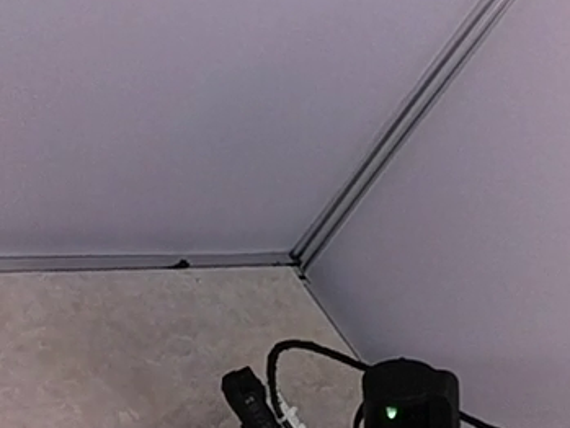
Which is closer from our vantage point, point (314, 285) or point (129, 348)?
point (129, 348)

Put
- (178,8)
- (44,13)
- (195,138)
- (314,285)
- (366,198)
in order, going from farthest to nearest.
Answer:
(314,285) → (366,198) → (195,138) → (178,8) → (44,13)

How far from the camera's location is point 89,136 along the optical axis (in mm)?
595

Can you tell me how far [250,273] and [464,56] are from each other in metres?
0.46

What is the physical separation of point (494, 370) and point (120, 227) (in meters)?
0.55

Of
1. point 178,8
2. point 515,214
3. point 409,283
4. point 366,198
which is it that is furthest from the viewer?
point 366,198

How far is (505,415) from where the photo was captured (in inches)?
29.14

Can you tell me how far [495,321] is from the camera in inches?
30.08

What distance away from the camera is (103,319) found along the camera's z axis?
2.069 ft

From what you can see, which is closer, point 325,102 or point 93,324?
point 93,324

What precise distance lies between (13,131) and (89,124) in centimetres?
8.2

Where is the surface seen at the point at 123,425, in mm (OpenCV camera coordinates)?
(-165, 206, 533)

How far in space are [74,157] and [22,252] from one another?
0.465 ft

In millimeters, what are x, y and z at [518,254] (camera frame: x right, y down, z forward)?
(320, 53, 747)

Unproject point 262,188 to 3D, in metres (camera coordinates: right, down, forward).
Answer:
(-0.033, -0.036, 0.828)

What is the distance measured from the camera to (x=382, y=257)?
35.53 inches

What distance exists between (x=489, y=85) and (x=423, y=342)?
397 mm

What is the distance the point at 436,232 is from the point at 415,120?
17.7 centimetres

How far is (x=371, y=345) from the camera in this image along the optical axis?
90.5cm

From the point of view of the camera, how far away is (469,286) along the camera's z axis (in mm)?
795

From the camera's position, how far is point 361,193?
3.057ft

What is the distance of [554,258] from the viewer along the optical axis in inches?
27.99

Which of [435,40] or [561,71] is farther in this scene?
[435,40]
